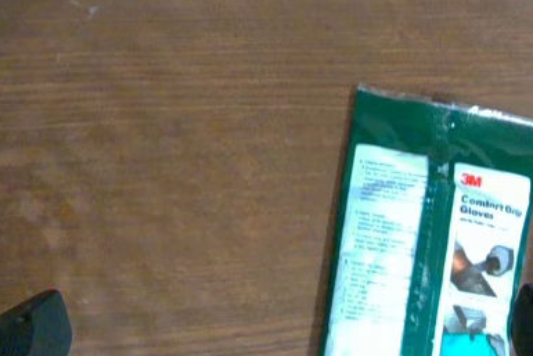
<question>How far should I advance the hand so its fingertips are level with the teal packet at [440, 165]?
[A] 0.458 m
[B] 0.211 m</question>
<answer>B</answer>
<question>In this wrist-cam shot, is the teal packet at [440, 165] on the left or the right side of the fingers?
[A] left
[B] right</question>
<answer>B</answer>
